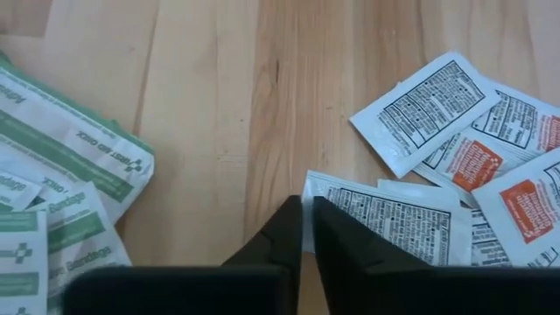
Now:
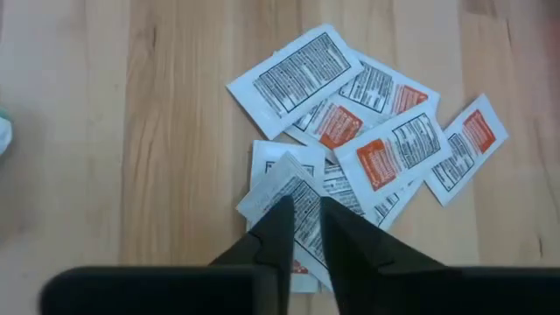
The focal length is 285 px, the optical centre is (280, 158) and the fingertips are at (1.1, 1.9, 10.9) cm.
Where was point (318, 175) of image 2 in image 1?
[453, 220]
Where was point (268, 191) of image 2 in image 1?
[397, 236]
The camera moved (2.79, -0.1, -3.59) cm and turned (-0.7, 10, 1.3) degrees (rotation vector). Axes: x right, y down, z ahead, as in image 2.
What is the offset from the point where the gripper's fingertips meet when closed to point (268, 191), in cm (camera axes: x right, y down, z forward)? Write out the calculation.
In image 1: (397, 236)
Lens distortion: small
Without the rotation = (397, 236) rotated by (0.7, -10, -1.3) degrees = (344, 226)
Shift in x = 344 - 268 = 76 px
Pixels from centre = 344 - 280 = 64 px
Depth = (focal length × move right - pixels from centre × move ahead) / shift = (285 × 2.79 - 64 × (-3.59)) / 76 = (795.15 - (-229.76)) / 76 = 1024.91 / 76 = 13.5 cm
Right of the camera = (x - centre x) × depth / focal length = (268 - 280) × 13.5 / 285 = -0.6 cm
Down from the camera = (y - centre y) × depth / focal length = (191 - 158) × 13.5 / 285 = 1.6 cm
Offset = (right, down, depth) - fingertips = (-0.6, 1.6, 13.5) - (1.1, 1.9, 10.9) = (-1.7, -0.3, 2.6) cm
Between the fingers? no
